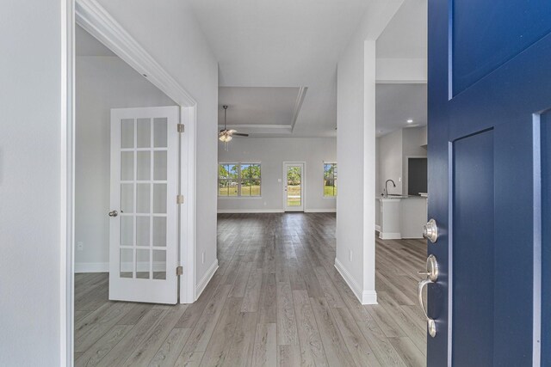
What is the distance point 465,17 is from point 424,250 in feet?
15.4

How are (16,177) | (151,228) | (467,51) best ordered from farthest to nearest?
(151,228) > (16,177) > (467,51)

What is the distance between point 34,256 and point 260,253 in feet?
12.1

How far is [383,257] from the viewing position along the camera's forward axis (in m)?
4.17

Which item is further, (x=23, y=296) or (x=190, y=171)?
(x=190, y=171)

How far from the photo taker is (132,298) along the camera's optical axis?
2625 millimetres

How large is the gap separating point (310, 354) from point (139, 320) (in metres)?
1.51

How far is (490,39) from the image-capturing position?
568 millimetres

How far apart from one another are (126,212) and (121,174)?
1.30ft

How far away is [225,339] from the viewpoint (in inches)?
79.0

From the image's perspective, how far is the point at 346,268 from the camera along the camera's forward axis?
125 inches

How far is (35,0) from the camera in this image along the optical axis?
93 cm

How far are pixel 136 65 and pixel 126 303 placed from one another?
2.23 m

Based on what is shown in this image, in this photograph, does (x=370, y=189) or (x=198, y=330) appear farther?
(x=370, y=189)

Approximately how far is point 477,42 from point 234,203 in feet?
32.8

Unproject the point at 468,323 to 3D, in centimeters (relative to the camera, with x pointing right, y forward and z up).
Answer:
(47, 64, -34)

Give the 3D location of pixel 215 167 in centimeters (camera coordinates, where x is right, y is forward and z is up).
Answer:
(-82, 358, 22)

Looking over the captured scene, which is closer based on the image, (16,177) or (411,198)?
(16,177)

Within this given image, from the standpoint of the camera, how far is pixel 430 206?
835 mm

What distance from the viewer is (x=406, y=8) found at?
2.58 meters

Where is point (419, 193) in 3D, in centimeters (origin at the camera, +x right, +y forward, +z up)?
(419, 760, -30)

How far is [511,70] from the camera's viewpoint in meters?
0.48

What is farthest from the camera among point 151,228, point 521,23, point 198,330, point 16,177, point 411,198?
point 411,198
